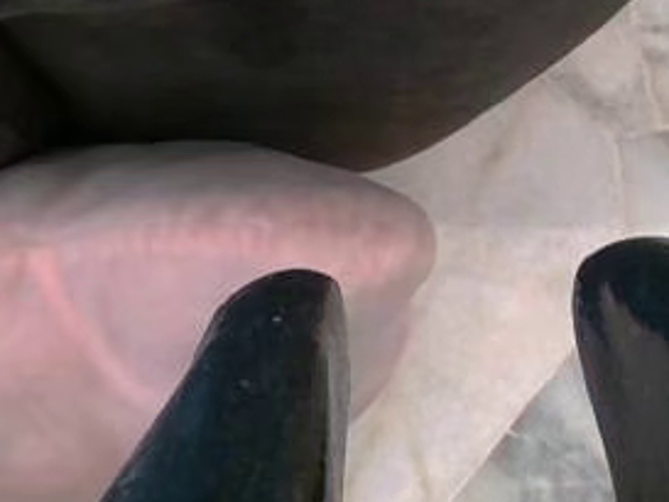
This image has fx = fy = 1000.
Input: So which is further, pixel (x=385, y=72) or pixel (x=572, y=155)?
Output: Pixel (x=572, y=155).
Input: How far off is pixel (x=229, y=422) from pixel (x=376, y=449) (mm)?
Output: Around 615 mm.
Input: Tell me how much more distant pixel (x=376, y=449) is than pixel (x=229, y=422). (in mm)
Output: Around 602 mm.
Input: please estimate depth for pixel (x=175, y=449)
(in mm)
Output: Around 66 mm.
